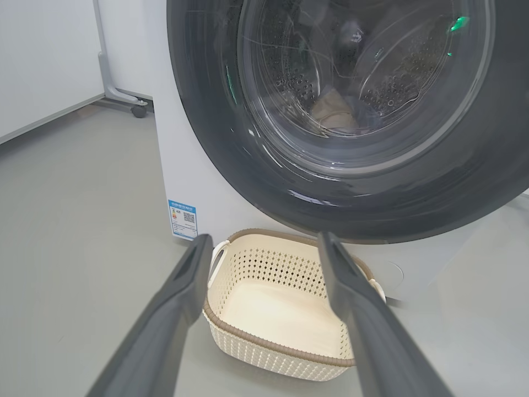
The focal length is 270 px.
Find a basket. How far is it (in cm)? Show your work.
Pixel: (278, 328)
Endpoints: (243, 230), (295, 376)
Span in the image = sqrt((295 - 243)^2 + (376 - 230)^2) = 155 px
Real span: about 25.3 cm
Depth = focal length * real span / span in the image = 270 * 25.3 / 155 = 44.1 cm
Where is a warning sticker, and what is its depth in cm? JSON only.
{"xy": [183, 213], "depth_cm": 57.3}
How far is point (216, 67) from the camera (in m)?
0.372
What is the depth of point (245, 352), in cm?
39.0
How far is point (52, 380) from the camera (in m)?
0.350
